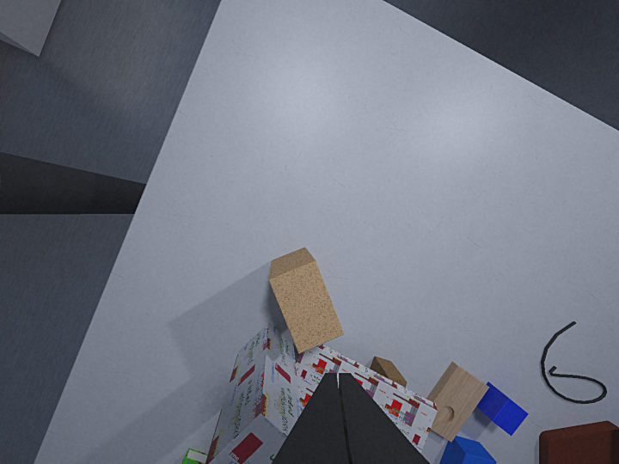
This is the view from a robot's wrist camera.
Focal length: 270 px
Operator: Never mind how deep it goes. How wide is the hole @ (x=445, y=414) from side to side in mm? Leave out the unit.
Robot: 31
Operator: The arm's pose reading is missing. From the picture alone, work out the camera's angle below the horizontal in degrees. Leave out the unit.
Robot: 83
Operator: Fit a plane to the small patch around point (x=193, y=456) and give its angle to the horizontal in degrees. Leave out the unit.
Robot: 89
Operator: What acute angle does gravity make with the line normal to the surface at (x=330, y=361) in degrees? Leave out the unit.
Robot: 26
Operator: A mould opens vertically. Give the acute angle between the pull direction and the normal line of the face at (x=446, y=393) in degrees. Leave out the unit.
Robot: 0
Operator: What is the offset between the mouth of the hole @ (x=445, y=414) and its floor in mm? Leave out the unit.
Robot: 6
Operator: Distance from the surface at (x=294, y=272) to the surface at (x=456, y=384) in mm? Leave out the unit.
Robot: 363
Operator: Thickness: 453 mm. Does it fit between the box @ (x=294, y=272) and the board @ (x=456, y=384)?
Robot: No.
